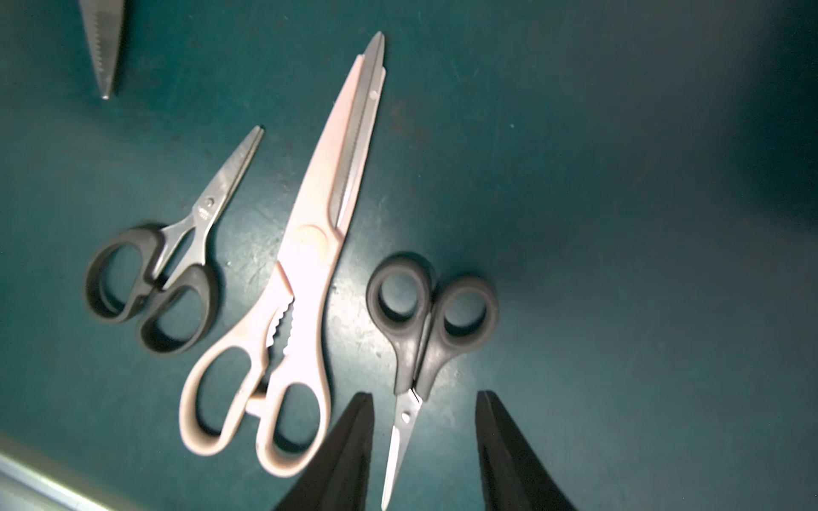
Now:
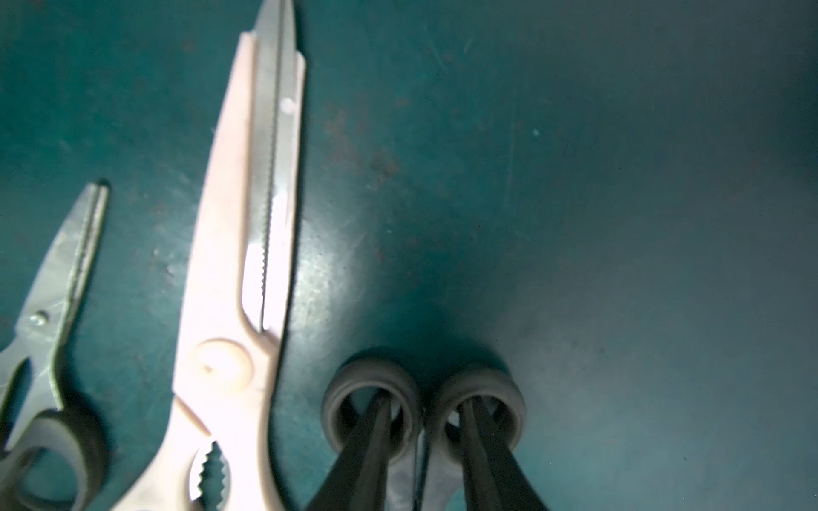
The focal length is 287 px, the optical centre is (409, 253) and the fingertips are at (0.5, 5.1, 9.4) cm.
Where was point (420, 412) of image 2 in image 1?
[428, 299]
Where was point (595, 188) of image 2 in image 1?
[548, 163]
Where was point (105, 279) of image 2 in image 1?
[247, 186]
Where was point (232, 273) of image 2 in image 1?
[327, 186]
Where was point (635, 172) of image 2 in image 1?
[574, 155]
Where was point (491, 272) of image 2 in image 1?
[481, 210]
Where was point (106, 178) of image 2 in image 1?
[264, 125]
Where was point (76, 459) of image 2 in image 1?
[206, 298]
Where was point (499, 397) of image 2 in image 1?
[481, 292]
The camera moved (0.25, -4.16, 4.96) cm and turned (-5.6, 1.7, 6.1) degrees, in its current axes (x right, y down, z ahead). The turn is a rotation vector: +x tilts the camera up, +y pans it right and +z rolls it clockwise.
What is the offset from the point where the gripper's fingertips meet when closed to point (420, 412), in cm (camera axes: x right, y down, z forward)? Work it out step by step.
Same point in image 1: (428, 299)
Lens distortion: small
Without the rotation = (428, 299) rotated by (5.6, -1.7, -6.1) degrees = (423, 269)
Shift in y = 269 - 412 = -143 px
Pixels from centre = 269 - 253 = 16 px
Depth = (focal length * move down - pixels from centre * move ahead) / shift = (287 * (-4.16) - 16 * 4.96) / (-143) = (-1193.92 - 79.36) / (-143) = -1273.28 / (-143) = 8.9 cm
Right of the camera ≈ 0.4 cm
Down from the camera ≈ 4.6 cm
From the fingertips = (right, down, depth) - fingertips = (0.4, 4.6, 8.9) - (0.5, 5.1, 9.4) = (-0.1, -0.5, -0.5) cm
Is that point where the fingertips would close? yes
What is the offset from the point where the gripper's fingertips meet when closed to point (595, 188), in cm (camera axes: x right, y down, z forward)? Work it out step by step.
Same point in image 1: (548, 163)
Lens distortion: small, but non-square pixels can throw off triangulation
Estimated depth ≈ 8.3 cm
Right of the camera = (x - centre x) * depth / focal length = (595 - 409) * 8.3 / 287 = 5.4 cm
Down from the camera = (y - centre y) * depth / focal length = (188 - 253) * 8.3 / 287 = -1.9 cm
From the fingertips = (right, down, depth) - fingertips = (5.4, -1.9, 8.3) - (0.5, 5.1, 9.4) = (4.9, -7.0, -1.1) cm
Is that point where the fingertips would close? no
